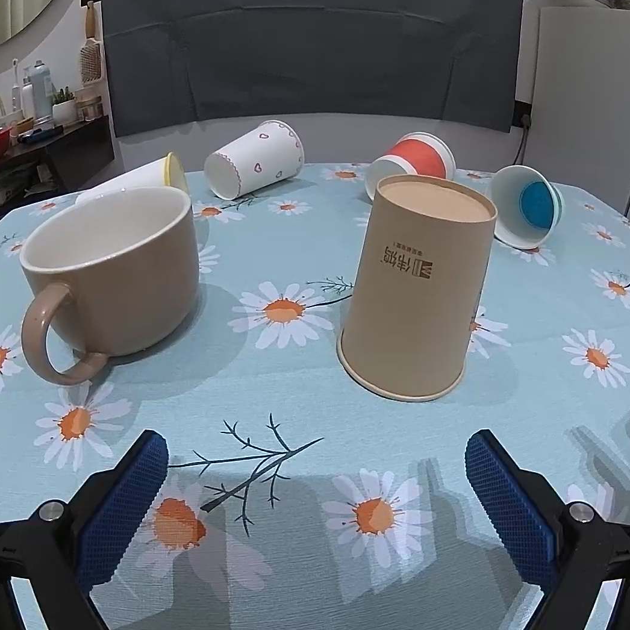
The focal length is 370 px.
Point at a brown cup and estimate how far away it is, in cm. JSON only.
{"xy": [415, 287], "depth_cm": 13.8}
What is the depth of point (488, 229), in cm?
12.7
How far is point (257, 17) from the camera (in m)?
0.667
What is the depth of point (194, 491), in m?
0.132
